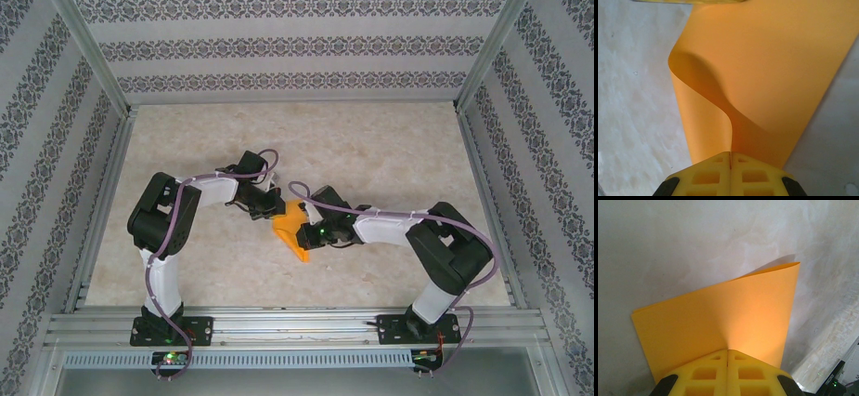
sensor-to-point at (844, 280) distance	19.7 cm.
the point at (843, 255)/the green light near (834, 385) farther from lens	The green light near (834, 385).
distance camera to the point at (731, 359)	7.8 cm.
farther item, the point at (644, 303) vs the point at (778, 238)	The point at (778, 238).
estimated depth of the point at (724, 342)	8.7 cm.
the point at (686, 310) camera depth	6.6 cm.
